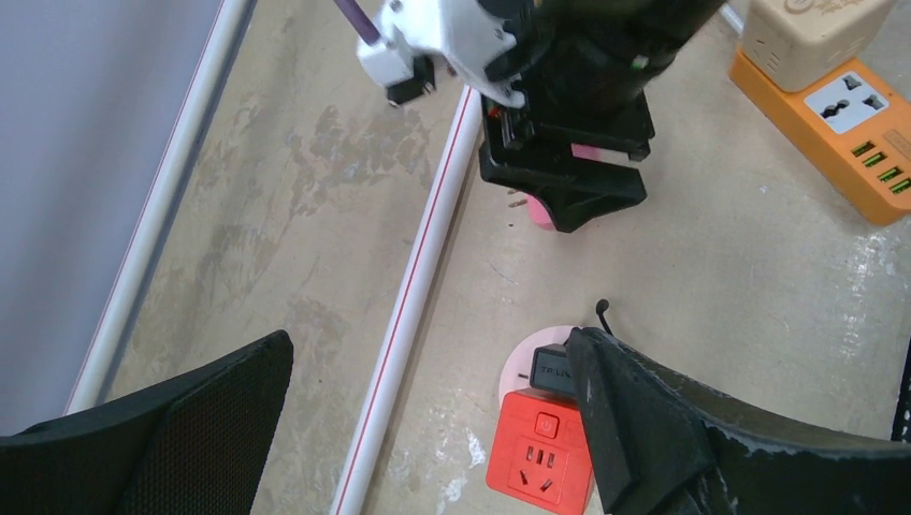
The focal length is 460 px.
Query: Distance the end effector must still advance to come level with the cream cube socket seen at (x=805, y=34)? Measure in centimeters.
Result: About 19.2 cm
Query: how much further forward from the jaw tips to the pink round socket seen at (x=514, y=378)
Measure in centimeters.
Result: About 8.3 cm
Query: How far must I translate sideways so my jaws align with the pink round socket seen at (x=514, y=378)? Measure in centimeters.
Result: Right 4.6 cm
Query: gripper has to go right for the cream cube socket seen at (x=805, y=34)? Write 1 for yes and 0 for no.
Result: 1
